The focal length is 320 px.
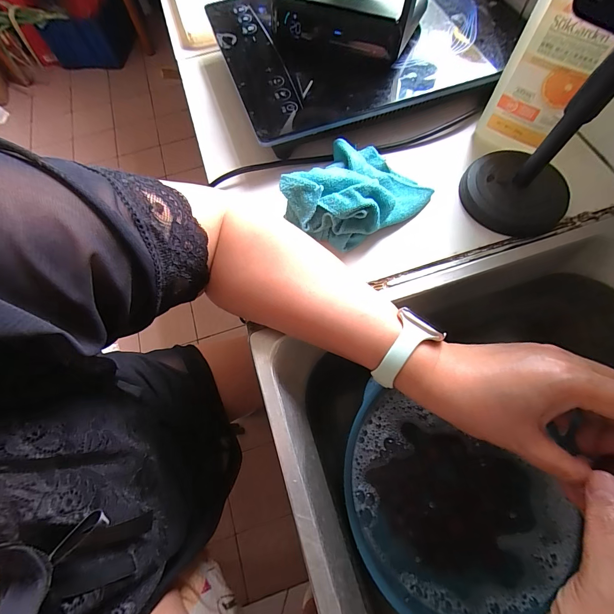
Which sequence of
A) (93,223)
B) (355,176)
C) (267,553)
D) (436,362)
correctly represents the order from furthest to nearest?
(267,553) > (355,176) > (436,362) > (93,223)

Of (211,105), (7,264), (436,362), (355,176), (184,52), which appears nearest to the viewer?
(7,264)

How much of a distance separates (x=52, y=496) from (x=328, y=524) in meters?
0.191

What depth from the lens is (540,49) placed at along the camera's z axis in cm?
28.9

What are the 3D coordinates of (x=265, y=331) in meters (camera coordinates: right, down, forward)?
(-0.040, 0.023, 0.304)

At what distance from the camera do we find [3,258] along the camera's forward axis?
0.158 metres

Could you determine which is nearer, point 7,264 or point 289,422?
point 7,264

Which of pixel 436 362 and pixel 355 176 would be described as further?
pixel 355 176

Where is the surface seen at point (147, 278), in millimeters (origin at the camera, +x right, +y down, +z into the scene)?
(-113, -21, 227)

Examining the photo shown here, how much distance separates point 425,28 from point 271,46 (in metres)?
0.406

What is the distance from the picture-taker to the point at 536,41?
0.942ft

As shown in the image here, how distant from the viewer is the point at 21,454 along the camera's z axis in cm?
19.2

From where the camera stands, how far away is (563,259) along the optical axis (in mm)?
326

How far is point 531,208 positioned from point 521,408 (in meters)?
0.231

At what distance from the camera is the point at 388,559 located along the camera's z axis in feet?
1.097

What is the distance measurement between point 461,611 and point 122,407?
1.259ft

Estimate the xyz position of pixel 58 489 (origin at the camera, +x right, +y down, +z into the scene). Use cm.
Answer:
(-15.9, 11.6, 20.3)

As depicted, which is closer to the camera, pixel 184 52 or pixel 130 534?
pixel 130 534

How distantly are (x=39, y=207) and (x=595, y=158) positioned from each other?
20.11 inches

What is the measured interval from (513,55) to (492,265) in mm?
203

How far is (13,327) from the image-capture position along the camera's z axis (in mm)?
155

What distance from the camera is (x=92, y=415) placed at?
25.1 centimetres

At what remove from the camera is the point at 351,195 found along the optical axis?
305 mm
